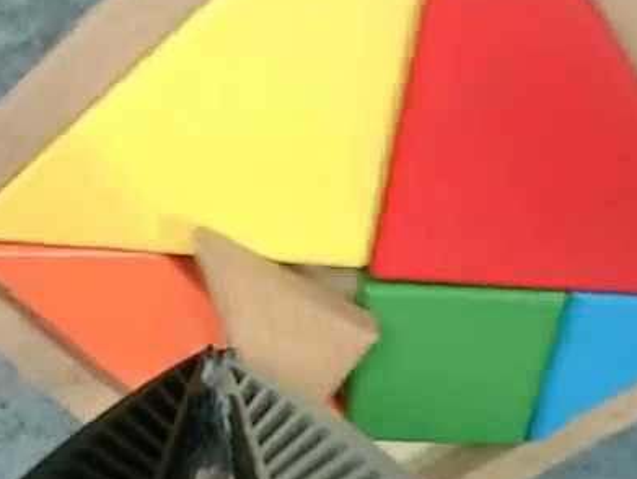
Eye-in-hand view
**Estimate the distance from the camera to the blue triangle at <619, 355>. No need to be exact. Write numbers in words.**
Fourteen centimetres

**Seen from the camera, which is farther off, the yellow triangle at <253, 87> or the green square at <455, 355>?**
The green square

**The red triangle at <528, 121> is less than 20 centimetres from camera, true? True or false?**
True

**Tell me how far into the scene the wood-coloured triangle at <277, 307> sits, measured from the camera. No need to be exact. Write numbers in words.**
Twelve centimetres

